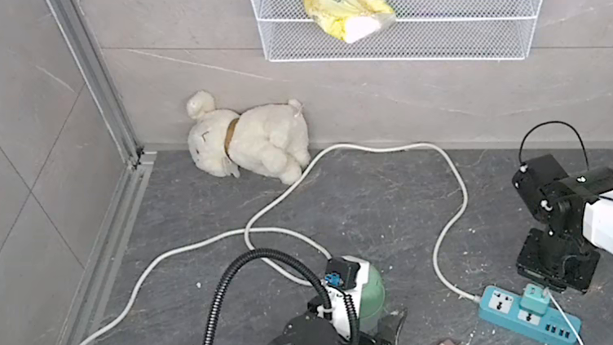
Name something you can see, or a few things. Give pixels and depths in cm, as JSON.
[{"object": "white plush teddy bear", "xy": [263, 139], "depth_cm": 112.3}, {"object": "yellow packet in basket", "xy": [344, 5], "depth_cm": 86.6}]
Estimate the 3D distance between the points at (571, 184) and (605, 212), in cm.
5.9
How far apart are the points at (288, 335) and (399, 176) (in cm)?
64.6
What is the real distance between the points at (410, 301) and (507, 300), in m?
0.162
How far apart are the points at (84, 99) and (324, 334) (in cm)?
77.1
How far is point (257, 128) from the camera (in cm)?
112.5
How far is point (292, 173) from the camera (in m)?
1.154
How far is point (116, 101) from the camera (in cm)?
116.3
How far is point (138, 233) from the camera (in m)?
1.103
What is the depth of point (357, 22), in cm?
86.1
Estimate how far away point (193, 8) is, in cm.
103.1
